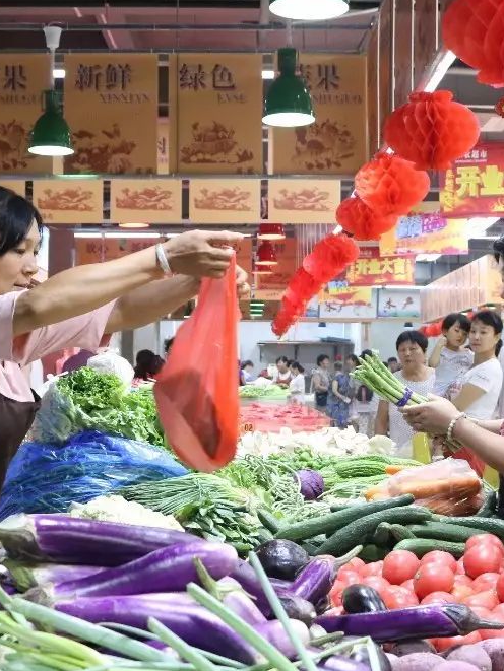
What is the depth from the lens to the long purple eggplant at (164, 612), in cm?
169.0
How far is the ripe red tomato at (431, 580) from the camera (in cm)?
270.5
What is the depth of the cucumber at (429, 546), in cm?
322.3
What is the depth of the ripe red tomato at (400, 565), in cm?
287.5
